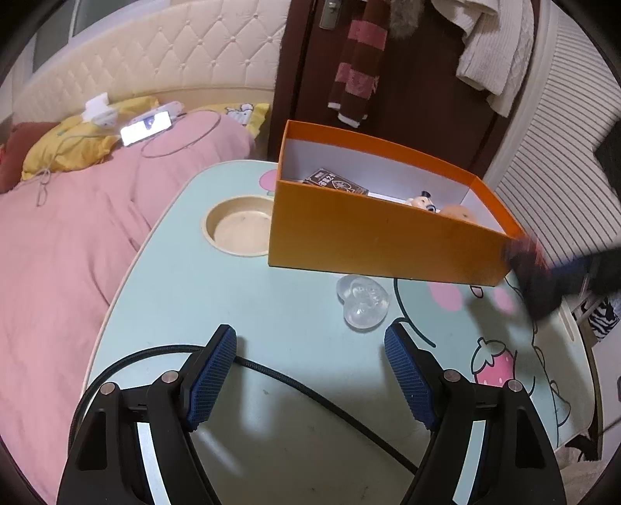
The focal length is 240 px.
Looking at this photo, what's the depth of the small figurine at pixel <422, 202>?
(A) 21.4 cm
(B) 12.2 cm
(A)
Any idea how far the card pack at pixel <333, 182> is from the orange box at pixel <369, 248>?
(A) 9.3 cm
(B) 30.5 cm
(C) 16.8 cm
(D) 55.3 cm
(A)
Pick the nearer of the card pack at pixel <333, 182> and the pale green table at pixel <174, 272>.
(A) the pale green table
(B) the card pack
(A)
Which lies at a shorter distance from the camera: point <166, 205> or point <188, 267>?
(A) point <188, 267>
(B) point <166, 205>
(A)
